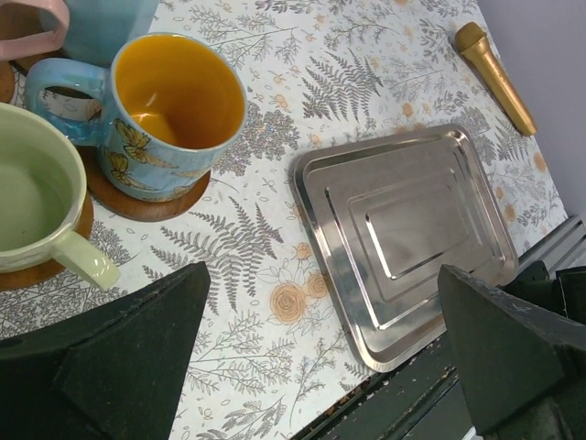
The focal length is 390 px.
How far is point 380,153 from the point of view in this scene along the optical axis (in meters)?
0.509

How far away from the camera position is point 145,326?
0.333 ft

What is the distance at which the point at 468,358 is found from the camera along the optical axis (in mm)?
114

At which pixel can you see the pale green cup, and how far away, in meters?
[1, 197], 0.298 meters

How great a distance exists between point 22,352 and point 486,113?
0.746 meters

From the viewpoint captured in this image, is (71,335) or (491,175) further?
(491,175)

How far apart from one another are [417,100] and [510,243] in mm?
267

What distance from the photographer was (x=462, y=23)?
0.702 metres

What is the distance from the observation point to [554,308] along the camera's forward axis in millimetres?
507

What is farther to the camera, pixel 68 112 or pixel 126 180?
pixel 68 112

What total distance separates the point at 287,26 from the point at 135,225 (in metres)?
0.308

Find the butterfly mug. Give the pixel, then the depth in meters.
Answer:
(169,105), 0.342 meters

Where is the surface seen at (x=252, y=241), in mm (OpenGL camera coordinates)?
(-39, -21, -395)

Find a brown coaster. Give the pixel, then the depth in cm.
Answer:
(144, 206), 34.5 cm

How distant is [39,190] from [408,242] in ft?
1.284

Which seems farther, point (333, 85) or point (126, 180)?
point (333, 85)

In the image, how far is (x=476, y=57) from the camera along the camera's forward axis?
654 millimetres

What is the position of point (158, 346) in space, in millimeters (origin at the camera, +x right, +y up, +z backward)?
(-36, -34, -110)

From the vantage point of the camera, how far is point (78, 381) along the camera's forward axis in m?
0.076

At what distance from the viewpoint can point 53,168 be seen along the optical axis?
0.284 m
